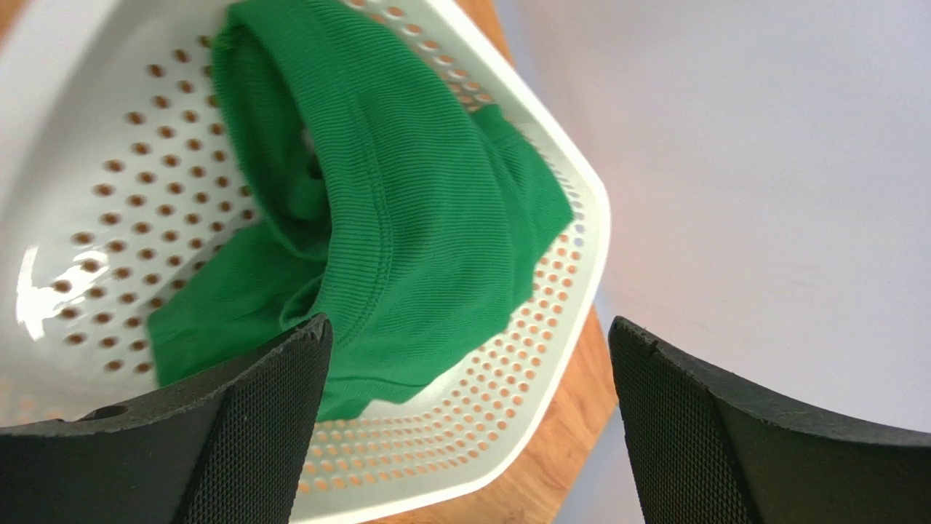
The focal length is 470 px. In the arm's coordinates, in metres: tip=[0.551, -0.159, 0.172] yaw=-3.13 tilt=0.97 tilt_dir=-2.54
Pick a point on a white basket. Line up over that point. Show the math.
White basket: pixel (568, 316)
Spot straight below the gripper: (340, 271)
Offset right in the picture ≈ 0.215 m
Offset up in the picture ≈ -0.112 m
Picture right, in the arm's axes = (cos(yaw), sin(yaw)) = (cos(-3.13), sin(-3.13)) = (-1.000, -0.012)
Picture up, in the arm's axes = (-sin(yaw), cos(yaw)) = (0.012, -1.000)
Move = offset right * picture right + offset up * picture up = 0.215 * (-1.000, -0.012) + (-0.112) * (0.012, -1.000) = (-0.216, 0.109) m
Target = tip + move = (0.551, -0.159) + (-0.216, 0.109) = (0.335, -0.050) m
Length of the move = sqrt((-0.216)^2 + 0.109^2) = 0.242 m
Lined up to begin with (within 0.02 m)? 0.242 >= 0.02, so no
